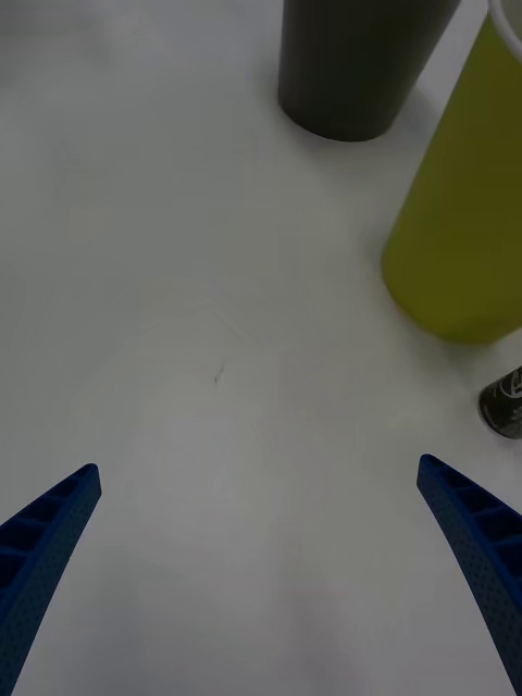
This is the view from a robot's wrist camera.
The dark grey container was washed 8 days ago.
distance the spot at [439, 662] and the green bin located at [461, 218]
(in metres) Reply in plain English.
Roughly 0.309 meters.
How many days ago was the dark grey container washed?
It was washed 8 days ago.
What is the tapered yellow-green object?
It looks like a cup or a similar tapered container.
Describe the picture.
An open blue gripper is over a pale surface, with a dark grey cup-like container, a yellow-green one and a small dark cylinder nearby.
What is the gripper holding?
The gripper isn't holding anything.
